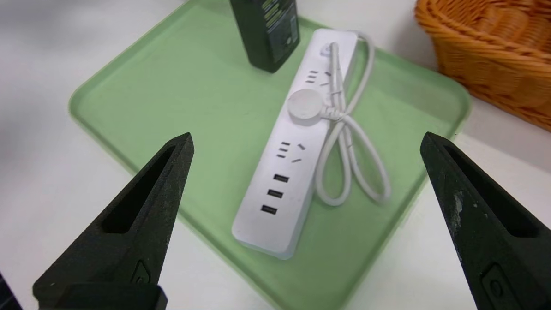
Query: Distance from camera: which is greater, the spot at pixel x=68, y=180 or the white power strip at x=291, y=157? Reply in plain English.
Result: From the camera's viewpoint, the farther of the spot at pixel x=68, y=180 and the white power strip at x=291, y=157 is the spot at pixel x=68, y=180.
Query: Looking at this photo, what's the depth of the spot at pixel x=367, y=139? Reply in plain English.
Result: The distance from the camera to the spot at pixel x=367, y=139 is 0.246 m.
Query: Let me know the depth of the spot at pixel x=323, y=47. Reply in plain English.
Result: The spot at pixel x=323, y=47 appears at a camera distance of 0.306 m.
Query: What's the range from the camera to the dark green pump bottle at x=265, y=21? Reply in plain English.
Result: The picture puts the dark green pump bottle at x=265, y=21 at a depth of 0.286 m.
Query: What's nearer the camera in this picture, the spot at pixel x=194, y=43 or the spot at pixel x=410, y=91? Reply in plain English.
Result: Weighing the spot at pixel x=194, y=43 against the spot at pixel x=410, y=91 for camera distance, the nearer is the spot at pixel x=410, y=91.
